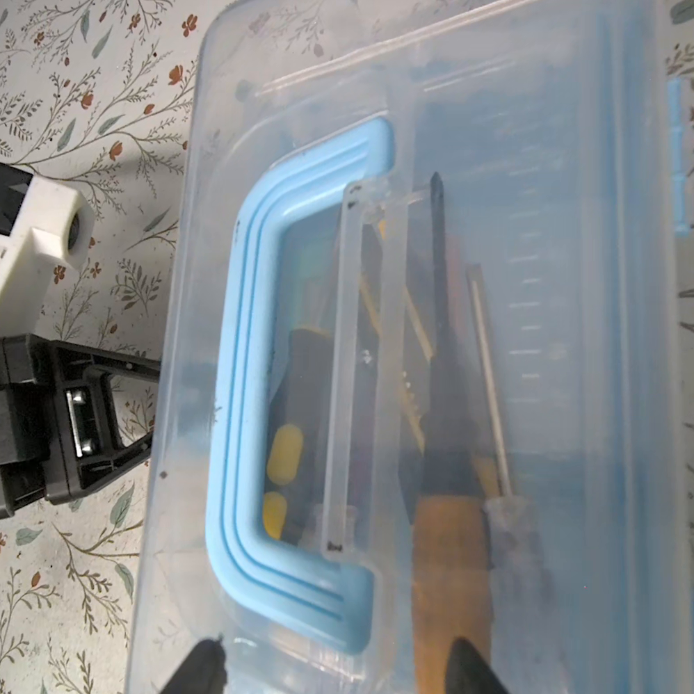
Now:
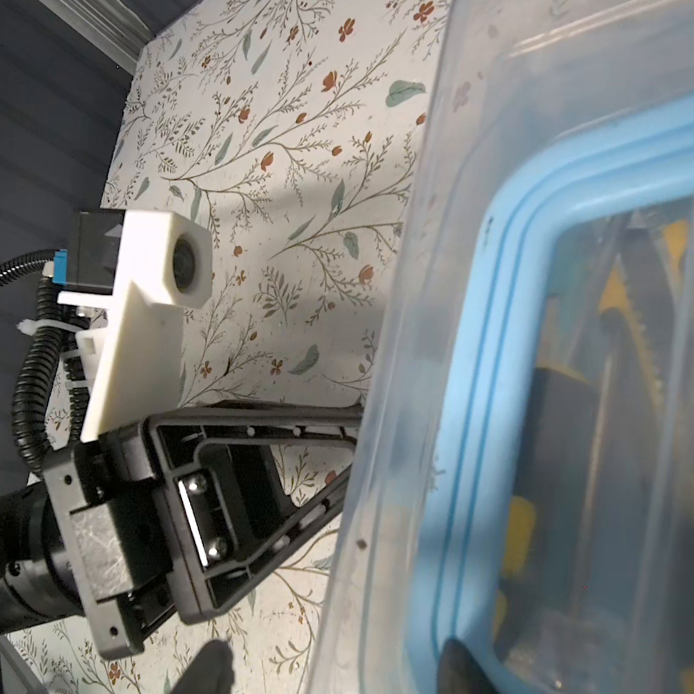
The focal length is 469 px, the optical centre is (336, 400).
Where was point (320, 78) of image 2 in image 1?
[166, 71]
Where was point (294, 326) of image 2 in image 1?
[155, 317]
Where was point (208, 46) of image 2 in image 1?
[41, 22]
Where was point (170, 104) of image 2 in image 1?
out of view
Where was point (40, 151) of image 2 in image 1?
out of view
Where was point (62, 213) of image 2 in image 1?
out of view
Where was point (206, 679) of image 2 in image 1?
on the gripper
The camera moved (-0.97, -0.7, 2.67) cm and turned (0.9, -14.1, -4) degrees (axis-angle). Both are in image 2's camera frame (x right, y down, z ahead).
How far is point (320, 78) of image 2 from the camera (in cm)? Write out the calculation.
In image 1: (166, 71)
Lens distortion: small, but non-square pixels can throw off triangulation
Depth: about 36.9 cm
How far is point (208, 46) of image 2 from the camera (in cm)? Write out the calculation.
In image 1: (41, 22)
Lens distortion: small, but non-square pixels can throw off triangulation
Depth: about 50.4 cm
